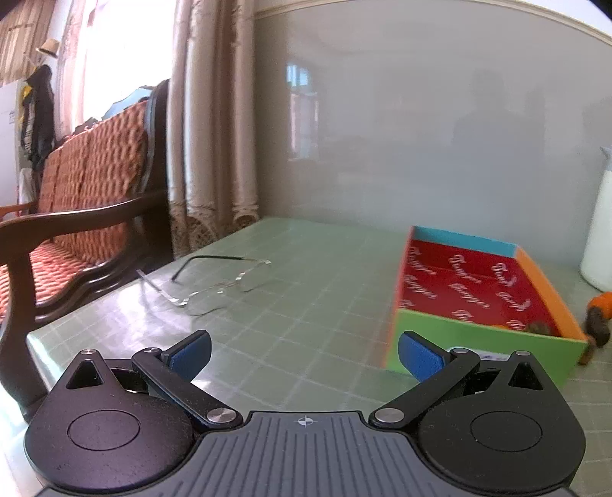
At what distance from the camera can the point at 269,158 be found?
0.641 m

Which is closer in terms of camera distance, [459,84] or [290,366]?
[290,366]

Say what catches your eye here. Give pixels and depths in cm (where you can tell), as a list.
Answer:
- colourful cardboard box (486,340): 16.3 cm
- orange fruit (603,302)
- wooden sofa (77,214): 43.3 cm
- small dark fruit (537,328)

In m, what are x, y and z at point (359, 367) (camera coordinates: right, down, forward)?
(0.042, 0.081, 0.214)

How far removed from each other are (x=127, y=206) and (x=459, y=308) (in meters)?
0.668

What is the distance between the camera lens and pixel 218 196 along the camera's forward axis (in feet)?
2.044

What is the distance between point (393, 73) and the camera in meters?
0.454

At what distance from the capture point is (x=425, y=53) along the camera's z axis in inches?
16.07

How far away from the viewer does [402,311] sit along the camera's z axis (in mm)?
182

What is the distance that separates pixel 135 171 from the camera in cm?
63.5

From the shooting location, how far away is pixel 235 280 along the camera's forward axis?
34.8cm

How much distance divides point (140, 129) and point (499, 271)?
33.85 inches

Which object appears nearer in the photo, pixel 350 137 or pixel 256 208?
pixel 350 137

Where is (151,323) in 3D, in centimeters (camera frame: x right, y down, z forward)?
(-15.6, 5.9, 25.6)

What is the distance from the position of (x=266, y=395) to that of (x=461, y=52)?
0.625 m

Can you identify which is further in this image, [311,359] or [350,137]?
[350,137]

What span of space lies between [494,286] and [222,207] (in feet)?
1.872

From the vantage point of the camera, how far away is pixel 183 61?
1.551 ft
